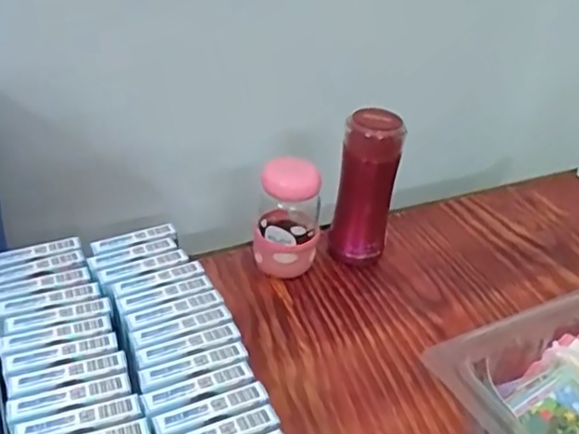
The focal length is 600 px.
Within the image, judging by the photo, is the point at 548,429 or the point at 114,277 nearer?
the point at 548,429

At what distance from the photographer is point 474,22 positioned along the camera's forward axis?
1.02 m

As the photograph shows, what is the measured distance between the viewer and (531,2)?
1.02 meters

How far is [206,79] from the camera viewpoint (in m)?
0.81

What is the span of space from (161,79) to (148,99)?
46 mm

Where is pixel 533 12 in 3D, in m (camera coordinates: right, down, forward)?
(0.418, -0.351, 1.035)

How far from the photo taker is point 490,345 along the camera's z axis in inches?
18.57

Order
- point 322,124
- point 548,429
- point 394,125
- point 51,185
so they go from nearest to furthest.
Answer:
point 548,429
point 394,125
point 51,185
point 322,124

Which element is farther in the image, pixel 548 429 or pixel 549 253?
pixel 549 253

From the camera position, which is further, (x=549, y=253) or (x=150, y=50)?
(x=549, y=253)

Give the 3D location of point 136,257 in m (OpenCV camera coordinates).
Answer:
(-0.160, 0.042, 0.631)

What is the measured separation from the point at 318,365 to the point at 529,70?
78.0 centimetres

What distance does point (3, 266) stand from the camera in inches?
23.81

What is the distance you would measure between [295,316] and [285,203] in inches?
4.95

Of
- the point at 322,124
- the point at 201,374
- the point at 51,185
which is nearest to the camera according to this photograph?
the point at 201,374

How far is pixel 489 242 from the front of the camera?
816mm

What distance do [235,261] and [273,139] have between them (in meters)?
0.34

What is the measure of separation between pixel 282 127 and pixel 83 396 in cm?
62.0

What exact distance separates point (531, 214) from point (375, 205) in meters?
0.30

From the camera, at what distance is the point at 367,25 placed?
899 millimetres

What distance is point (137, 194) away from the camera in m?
1.02

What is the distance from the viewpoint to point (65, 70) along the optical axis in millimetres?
638

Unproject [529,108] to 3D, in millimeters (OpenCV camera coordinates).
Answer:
(468, -212, 1182)
